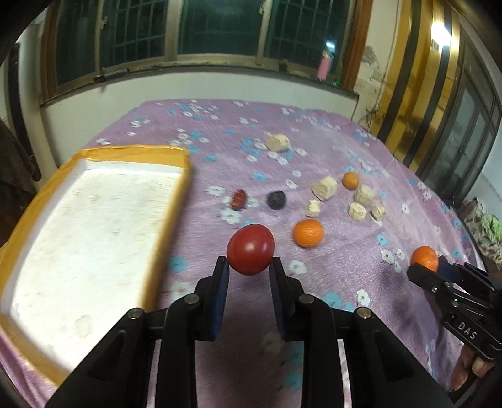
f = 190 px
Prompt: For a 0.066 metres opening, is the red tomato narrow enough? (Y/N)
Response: Y.

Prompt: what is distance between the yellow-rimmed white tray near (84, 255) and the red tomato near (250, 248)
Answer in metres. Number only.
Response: 0.192

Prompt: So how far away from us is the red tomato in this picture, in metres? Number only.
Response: 0.103

